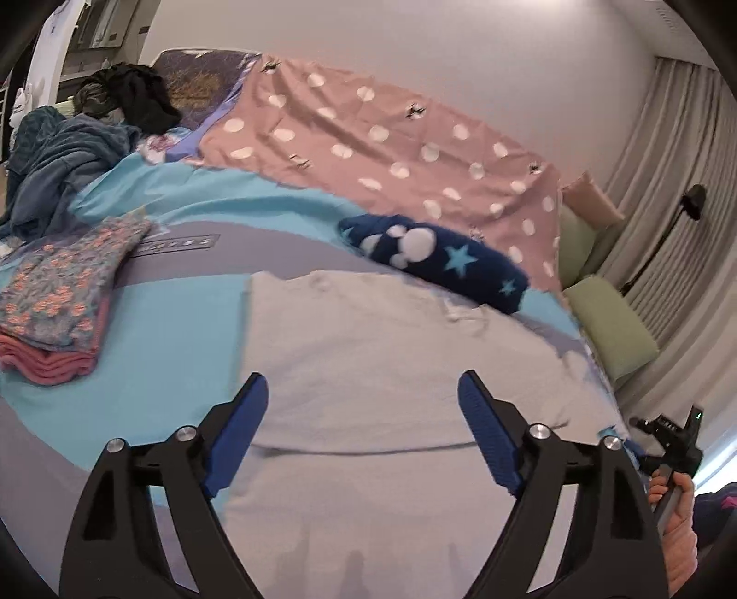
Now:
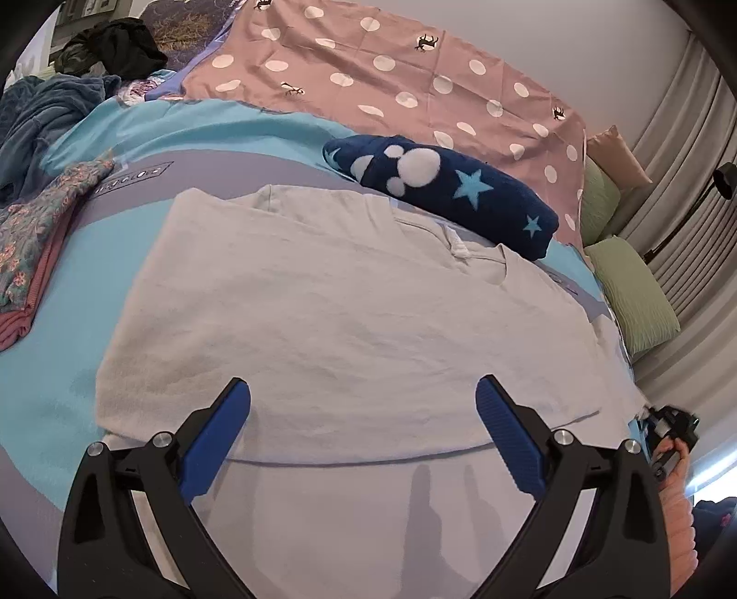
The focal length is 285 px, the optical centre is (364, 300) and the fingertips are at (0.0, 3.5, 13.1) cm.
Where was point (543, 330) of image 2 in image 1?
[517, 368]
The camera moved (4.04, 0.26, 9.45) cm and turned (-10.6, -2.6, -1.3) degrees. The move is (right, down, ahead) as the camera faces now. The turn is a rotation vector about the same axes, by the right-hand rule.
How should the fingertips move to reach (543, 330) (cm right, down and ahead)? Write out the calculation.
In image 1: (517, 368)
Lens distortion: too large to triangulate
Depth ≈ 24.4 cm
Right of the camera ≈ 17.9 cm
Down from the camera ≈ 3.0 cm
From the fingertips = (right, down, depth) - fingertips = (17.9, 3.0, 24.4) - (0.0, 3.5, 13.1) = (17.9, -0.5, 11.3) cm
Between the fingers? no
